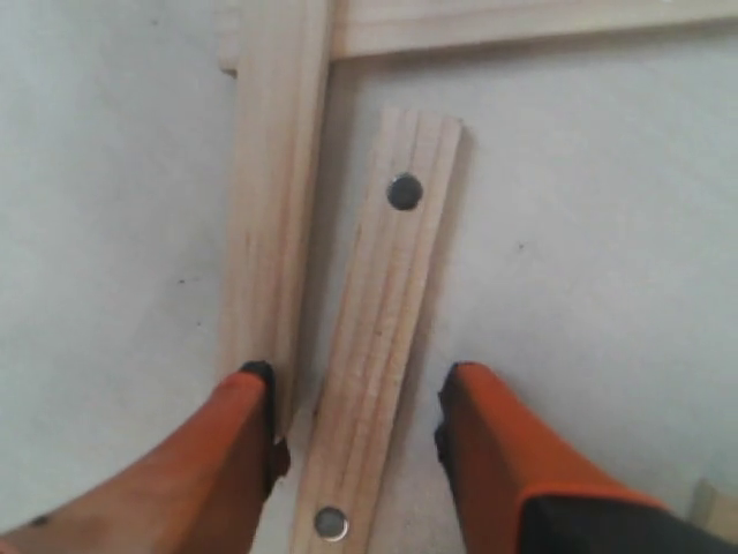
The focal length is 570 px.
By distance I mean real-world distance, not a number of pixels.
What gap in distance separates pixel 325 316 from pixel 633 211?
0.223 feet

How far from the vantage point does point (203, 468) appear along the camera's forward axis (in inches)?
3.01

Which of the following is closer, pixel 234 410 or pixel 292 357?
pixel 234 410

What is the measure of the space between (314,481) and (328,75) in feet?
0.289

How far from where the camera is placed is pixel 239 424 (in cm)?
8.9

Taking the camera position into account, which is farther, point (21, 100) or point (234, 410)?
point (21, 100)

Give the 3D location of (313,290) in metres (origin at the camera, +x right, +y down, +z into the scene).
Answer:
(-0.012, 0.008, 0.127)

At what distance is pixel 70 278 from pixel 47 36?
57 mm

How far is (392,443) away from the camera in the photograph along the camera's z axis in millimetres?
127

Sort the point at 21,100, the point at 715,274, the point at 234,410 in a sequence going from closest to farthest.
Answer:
the point at 234,410 < the point at 715,274 < the point at 21,100

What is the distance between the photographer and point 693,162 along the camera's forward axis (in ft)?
0.372

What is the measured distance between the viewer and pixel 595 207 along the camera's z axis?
0.117 meters

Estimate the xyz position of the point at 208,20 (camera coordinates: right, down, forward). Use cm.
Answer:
(-3.5, -5.2, 12.8)

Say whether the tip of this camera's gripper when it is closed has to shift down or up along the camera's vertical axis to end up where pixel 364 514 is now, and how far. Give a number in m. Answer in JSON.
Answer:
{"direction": "down", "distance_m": 0.026}

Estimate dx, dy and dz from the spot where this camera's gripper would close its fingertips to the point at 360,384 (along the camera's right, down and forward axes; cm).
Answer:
(-0.1, -0.3, 0.3)

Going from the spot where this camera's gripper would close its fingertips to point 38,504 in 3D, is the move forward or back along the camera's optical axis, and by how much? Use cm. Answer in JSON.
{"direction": "forward", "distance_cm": 2.2}

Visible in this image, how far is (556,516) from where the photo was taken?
0.067 metres

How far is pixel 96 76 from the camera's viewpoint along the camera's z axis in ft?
0.435

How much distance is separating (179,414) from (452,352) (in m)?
0.065

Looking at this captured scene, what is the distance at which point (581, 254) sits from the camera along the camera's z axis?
0.387 feet

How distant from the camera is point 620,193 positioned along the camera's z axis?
0.116 metres

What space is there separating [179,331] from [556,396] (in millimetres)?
85

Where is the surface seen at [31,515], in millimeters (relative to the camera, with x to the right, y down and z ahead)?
(-84, 65, 143)

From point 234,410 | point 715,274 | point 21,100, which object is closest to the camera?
point 234,410

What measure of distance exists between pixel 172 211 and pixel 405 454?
0.076m

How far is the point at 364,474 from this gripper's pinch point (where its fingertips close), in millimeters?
18
